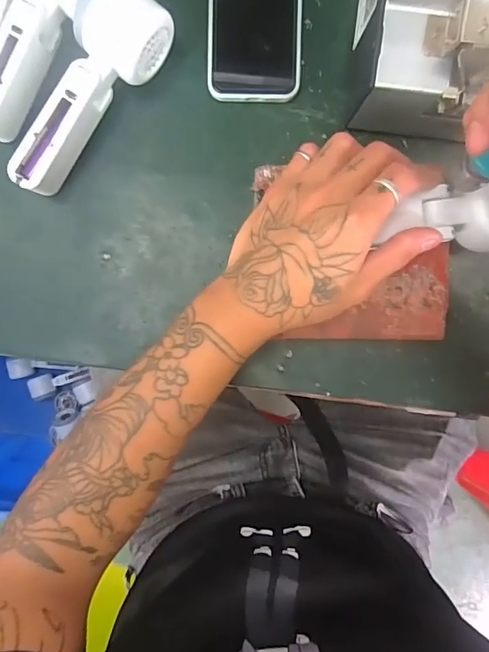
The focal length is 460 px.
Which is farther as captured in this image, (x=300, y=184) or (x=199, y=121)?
(x=199, y=121)

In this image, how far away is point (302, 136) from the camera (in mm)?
380

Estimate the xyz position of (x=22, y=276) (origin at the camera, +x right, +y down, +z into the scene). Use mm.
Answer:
(-187, -42, 381)

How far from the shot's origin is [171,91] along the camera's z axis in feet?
1.206

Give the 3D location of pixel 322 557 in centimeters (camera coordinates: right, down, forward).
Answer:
(6.1, 18.1, 36.6)

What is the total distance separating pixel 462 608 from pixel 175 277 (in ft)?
4.057

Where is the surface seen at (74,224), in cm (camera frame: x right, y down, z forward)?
(-14.2, -8.5, 37.8)

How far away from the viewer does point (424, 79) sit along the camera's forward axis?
0.303m

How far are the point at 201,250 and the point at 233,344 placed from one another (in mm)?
118

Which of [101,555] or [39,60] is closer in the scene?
[101,555]

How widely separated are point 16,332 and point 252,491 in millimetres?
296

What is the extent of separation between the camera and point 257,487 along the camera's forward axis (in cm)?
51.2

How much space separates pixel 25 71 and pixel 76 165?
7.4cm

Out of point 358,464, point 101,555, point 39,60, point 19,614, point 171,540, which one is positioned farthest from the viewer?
point 358,464

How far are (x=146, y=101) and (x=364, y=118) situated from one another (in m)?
0.173

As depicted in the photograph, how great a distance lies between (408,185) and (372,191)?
0.028 meters

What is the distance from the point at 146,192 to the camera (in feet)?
1.226

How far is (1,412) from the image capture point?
1.083 metres

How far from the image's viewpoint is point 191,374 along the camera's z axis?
0.988ft

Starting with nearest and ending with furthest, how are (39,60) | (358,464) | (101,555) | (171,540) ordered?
(101,555) → (39,60) → (171,540) → (358,464)

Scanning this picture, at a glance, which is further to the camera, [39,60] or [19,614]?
[39,60]

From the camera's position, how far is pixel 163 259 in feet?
1.251

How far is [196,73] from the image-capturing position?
14.47 inches
